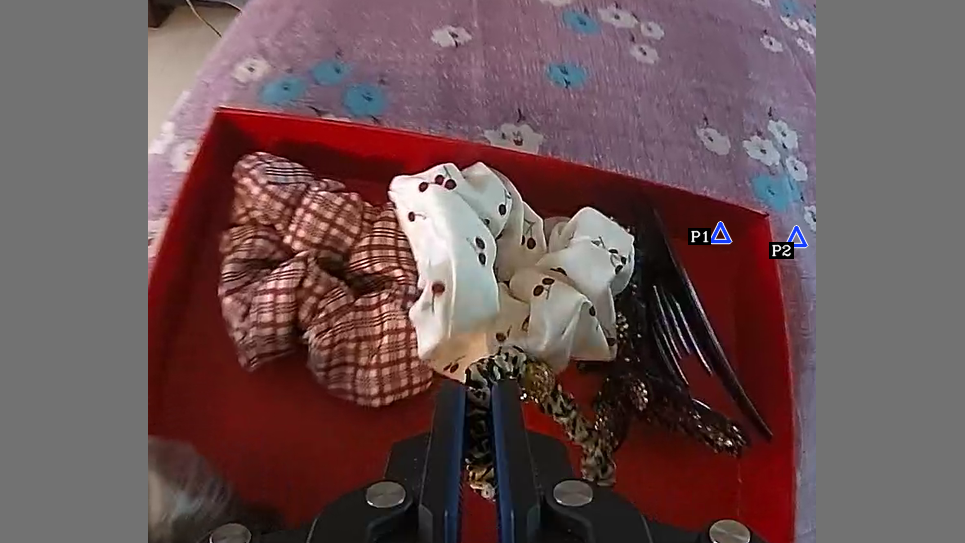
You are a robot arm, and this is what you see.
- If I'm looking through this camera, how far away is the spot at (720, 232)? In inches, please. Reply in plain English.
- It's roughly 8.3 inches from the lens.
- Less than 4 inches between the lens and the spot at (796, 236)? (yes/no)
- no
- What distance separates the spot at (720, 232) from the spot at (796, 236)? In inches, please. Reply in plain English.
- Around 2.8 inches.
